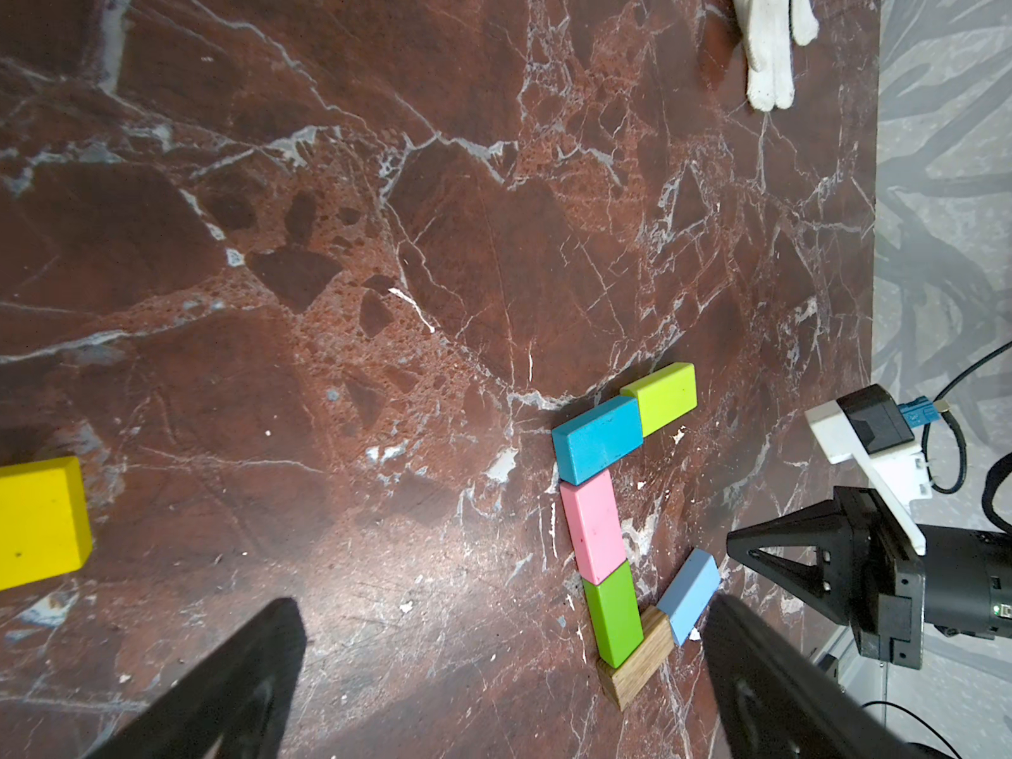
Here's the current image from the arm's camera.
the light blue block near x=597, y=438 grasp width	0.035 m
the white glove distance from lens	0.328 m
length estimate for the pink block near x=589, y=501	0.060 m
